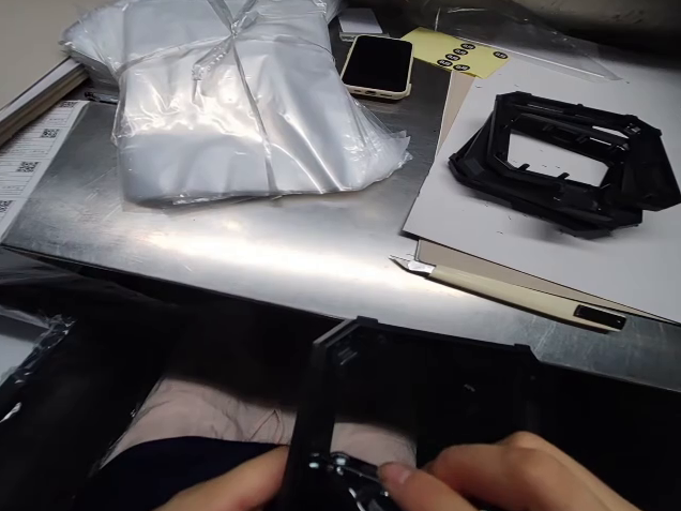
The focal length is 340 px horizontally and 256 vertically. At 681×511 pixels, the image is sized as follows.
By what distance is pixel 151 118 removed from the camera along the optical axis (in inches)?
10.04

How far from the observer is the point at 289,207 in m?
0.268

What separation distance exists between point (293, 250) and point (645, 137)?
333 millimetres

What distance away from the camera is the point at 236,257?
24.0 cm

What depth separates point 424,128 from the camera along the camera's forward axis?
331mm

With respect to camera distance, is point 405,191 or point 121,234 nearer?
point 121,234

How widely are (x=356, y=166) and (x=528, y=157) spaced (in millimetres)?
183

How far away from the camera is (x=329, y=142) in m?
0.272

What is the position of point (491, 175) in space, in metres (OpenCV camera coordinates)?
(0.117, -0.084, 0.270)

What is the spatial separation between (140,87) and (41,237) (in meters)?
0.186

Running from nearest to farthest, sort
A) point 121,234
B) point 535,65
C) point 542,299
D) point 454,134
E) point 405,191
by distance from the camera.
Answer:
point 121,234 → point 542,299 → point 405,191 → point 454,134 → point 535,65

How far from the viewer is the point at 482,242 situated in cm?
27.6

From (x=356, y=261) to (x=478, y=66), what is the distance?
37.1 centimetres

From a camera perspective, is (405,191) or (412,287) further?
(405,191)

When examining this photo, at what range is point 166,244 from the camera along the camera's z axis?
0.772 feet

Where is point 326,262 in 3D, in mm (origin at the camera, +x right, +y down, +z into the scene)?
(-11, 6, 250)

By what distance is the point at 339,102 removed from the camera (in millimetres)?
287

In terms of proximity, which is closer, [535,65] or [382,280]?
[382,280]

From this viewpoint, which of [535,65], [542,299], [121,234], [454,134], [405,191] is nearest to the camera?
[121,234]

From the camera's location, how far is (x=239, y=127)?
0.266 metres

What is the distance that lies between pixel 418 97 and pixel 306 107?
15.1 cm

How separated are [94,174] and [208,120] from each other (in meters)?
0.115

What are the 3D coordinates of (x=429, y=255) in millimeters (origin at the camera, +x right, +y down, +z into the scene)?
(64, -2, 263)
